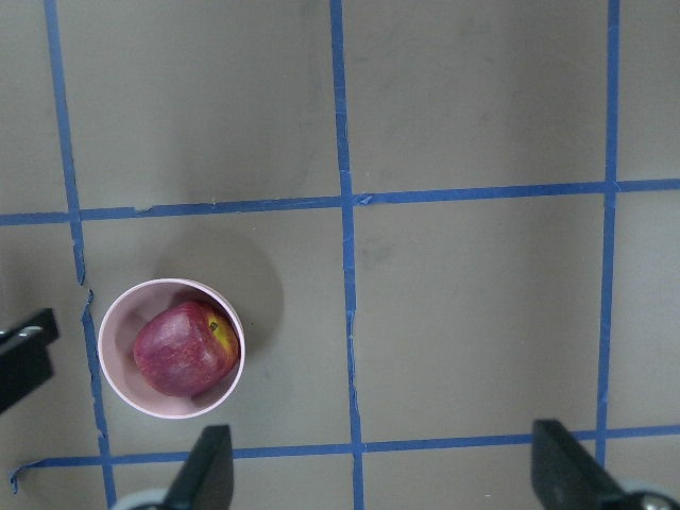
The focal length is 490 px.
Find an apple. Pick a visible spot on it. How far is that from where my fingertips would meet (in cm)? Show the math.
Where the fingertips would meet: pixel (378, 434), depth ~ 16.0 cm
Apple: pixel (185, 350), depth ~ 39.4 cm
Forward = object depth - fingertip depth = 39.4 - 16.0 = 23.4 cm
Right of the fingertips ~ -13.7 cm
Down from the fingertips ~ 1.7 cm
Distance = sqrt(forward**2 + right**2 + down**2) = sqrt(23.4**2 + (-13.7)**2 + 1.7**2) = 27.2 cm
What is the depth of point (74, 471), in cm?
47.8
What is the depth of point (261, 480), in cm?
48.2
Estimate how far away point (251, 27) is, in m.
0.417
